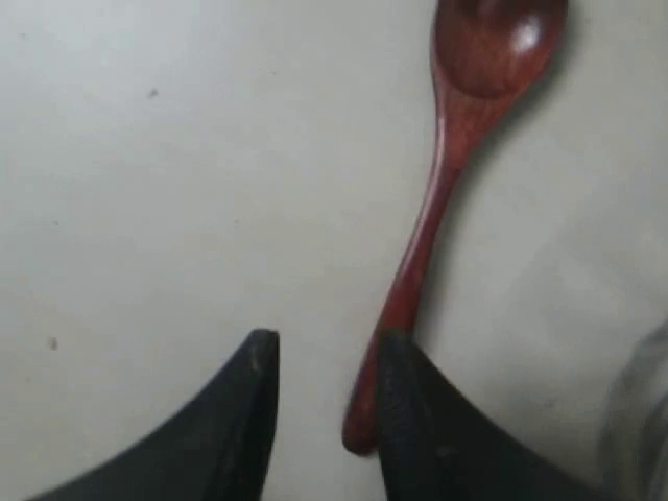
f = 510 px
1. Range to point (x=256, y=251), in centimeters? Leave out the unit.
18.6
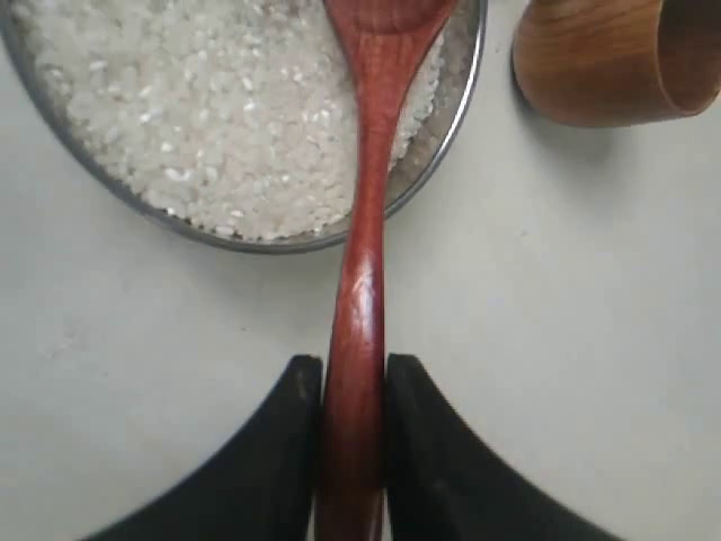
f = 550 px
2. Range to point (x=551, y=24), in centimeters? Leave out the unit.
24.7
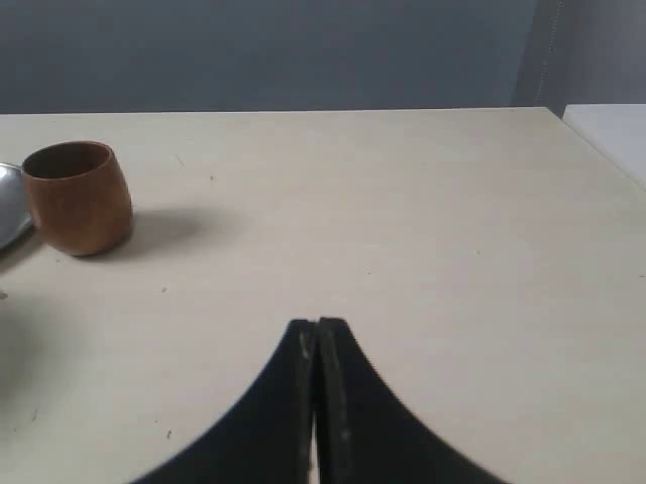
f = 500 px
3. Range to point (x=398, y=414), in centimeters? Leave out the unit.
7.7
